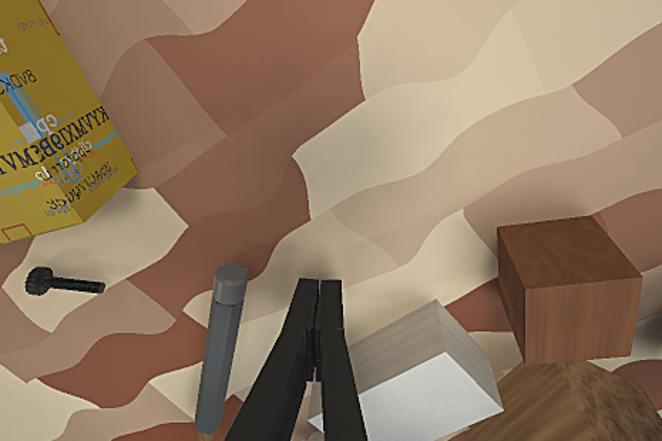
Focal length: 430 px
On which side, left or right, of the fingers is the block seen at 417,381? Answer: My answer: right.
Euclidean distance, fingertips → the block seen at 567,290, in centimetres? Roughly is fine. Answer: Around 8 cm, I'd say.
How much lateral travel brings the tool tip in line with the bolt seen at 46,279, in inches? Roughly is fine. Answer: 4 in left to line up with the bolt seen at 46,279.
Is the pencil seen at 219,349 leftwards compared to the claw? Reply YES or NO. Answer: YES.
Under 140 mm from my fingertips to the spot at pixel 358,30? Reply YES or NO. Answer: YES.
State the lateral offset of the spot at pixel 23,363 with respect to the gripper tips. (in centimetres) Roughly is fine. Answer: Best guess: 12 cm left.
